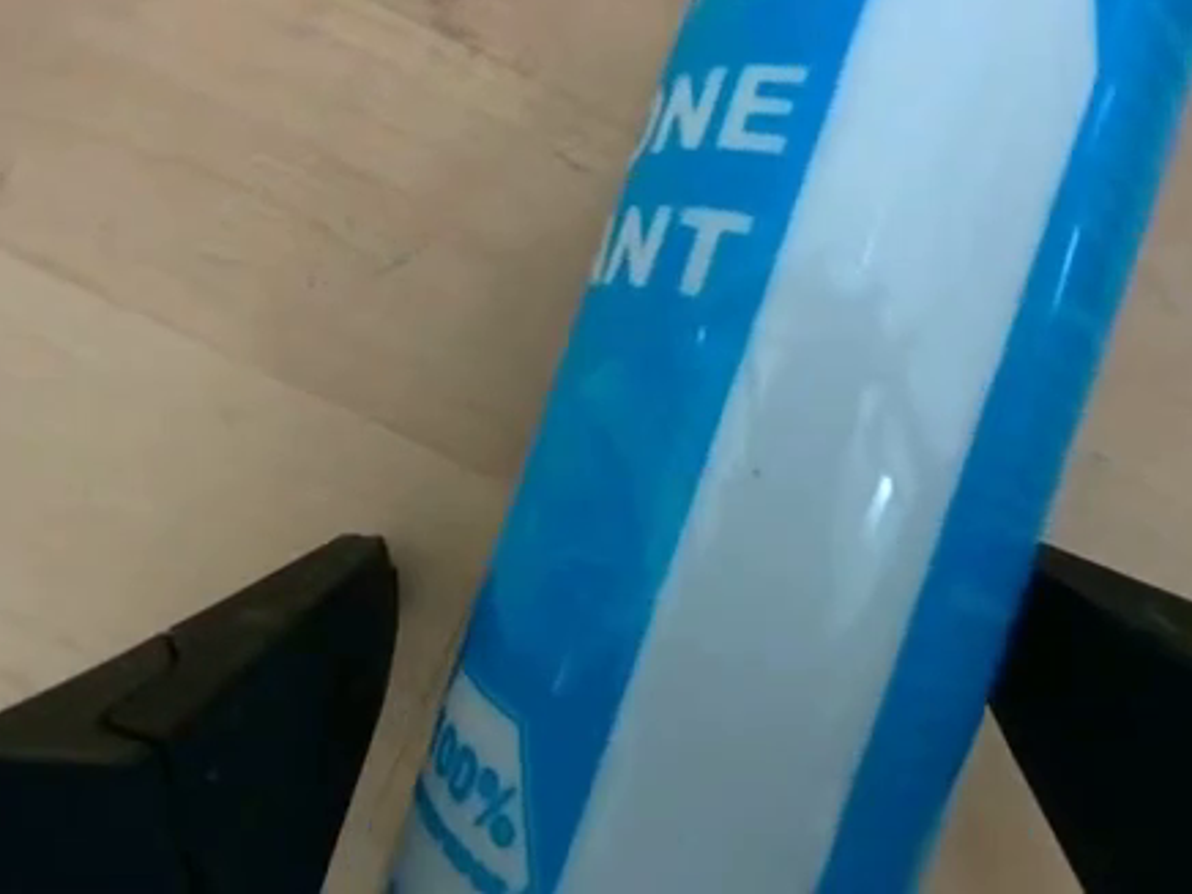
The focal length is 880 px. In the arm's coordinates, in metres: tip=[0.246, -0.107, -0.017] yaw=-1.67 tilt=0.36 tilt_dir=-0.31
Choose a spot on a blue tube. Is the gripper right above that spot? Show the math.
Blue tube: at (709, 717)
Spot straight below the gripper: (681, 552)
Error right in the picture ≈ -0.006 m (measured parallel to the ground, though from here the point appears right of the landing spot)
Error up in the picture ≈ -0.004 m
Picture right, in the arm's axes = (cos(yaw), sin(yaw)) = (cos(-1.67), sin(-1.67)) = (-0.099, -0.995)
Picture up, in the arm's axes = (-sin(yaw), cos(yaw)) = (0.995, -0.099)
Move = error right · picture right + error up · picture up = -0.006 · (-0.099, -0.995) + (-0.004) · (0.995, -0.099) = (-0.003, 0.006) m
Goal = tip + move = (0.246, -0.107) + (-0.003, 0.006) = (0.243, -0.101) m
Distance to move = √((-0.003)² + 0.006²) = 0.007 m
Lined up (within 0.02 m)? 0.007 < 0.02, so yes
